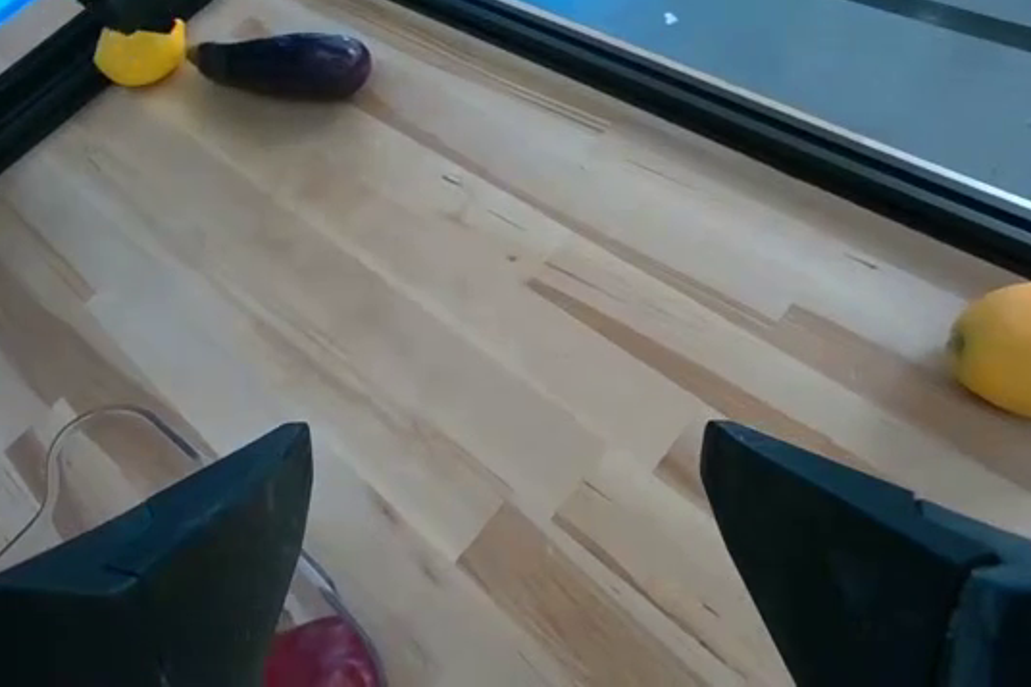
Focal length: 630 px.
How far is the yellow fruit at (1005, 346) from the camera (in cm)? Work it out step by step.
Physical span ≈ 5.0 cm
Edges: (1005, 287), (1005, 408)
Span in the image = 408 - 287 = 121 px
Distance = focal length × physical span / span in the image = 630 × 5.0 / 121 = 26.0 cm
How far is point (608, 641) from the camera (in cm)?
26.2
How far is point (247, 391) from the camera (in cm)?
35.2
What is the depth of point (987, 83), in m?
1.354
